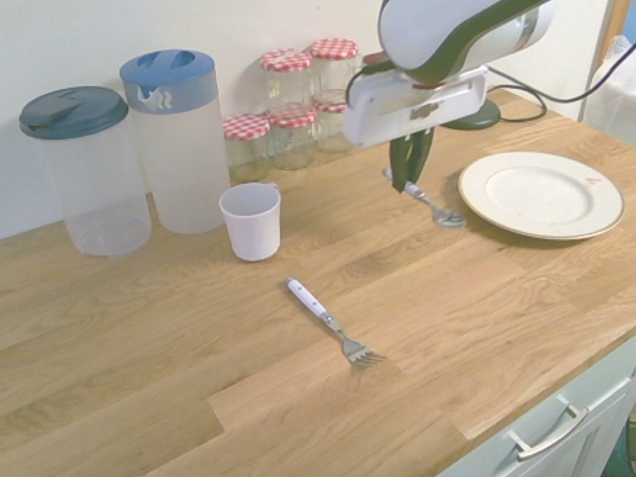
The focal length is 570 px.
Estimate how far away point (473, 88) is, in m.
0.72
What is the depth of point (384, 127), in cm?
67.8
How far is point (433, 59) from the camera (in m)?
0.49
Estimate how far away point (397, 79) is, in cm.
65.5
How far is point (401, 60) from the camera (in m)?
0.51
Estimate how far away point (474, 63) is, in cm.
52.3
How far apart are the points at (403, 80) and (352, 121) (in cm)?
7.4
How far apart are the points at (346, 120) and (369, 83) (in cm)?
5.2
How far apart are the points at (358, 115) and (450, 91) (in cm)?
13.4
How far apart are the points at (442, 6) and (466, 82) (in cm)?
25.7
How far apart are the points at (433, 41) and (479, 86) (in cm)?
25.9
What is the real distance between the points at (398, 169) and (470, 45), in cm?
28.9
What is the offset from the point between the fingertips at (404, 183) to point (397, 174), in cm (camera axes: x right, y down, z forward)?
-1.2, -1.0, -1.8
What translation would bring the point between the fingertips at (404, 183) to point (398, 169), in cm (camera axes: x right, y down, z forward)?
-1.1, -1.5, -2.9
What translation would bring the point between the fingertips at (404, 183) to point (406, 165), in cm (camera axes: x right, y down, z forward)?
-0.2, -2.0, -3.9
